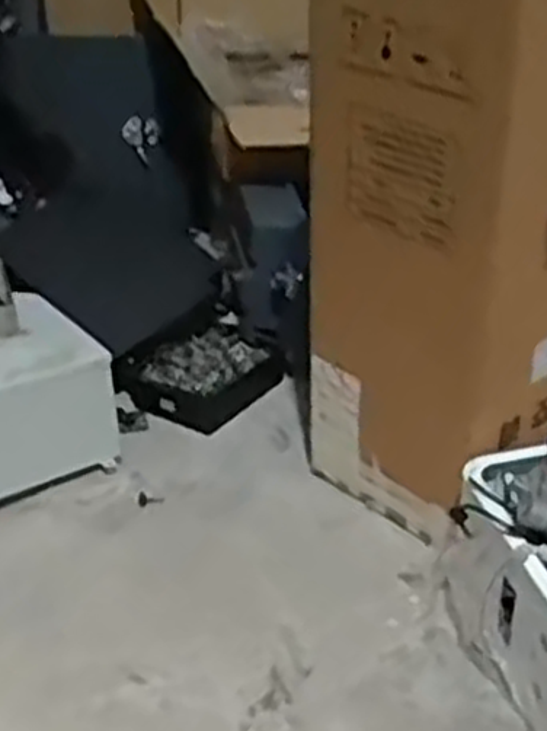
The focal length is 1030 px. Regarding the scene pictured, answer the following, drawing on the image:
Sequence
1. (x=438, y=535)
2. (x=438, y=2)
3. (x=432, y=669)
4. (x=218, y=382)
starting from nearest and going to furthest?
(x=438, y=2)
(x=432, y=669)
(x=438, y=535)
(x=218, y=382)

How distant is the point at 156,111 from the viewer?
2109 millimetres

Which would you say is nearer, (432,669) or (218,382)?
(432,669)

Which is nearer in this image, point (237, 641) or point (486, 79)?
point (486, 79)

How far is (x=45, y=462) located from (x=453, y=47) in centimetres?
85.1

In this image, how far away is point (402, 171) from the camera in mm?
1210

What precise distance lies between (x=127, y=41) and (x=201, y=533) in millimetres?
1098

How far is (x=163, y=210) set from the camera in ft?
6.896

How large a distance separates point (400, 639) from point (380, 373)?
1.156ft

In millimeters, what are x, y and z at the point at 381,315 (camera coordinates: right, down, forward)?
(141, -63, 1331)

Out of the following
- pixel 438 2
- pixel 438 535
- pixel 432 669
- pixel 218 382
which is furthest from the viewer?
pixel 218 382

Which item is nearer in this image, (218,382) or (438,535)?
(438,535)

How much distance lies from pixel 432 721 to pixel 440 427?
0.375 meters

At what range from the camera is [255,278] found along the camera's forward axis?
71.87 inches

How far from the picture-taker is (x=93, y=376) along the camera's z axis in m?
1.558

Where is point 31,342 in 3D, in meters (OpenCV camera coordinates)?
(-0.347, -0.029, 1.542)

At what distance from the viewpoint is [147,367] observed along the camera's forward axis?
1724 mm

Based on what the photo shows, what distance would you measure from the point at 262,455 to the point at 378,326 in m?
0.414

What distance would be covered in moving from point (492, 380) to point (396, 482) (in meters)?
0.228

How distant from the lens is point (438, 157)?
116.4 centimetres

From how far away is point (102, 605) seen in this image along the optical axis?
1404 millimetres

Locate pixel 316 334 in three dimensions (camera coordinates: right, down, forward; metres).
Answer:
(0.061, -0.041, 1.426)

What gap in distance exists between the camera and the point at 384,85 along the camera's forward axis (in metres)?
1.180
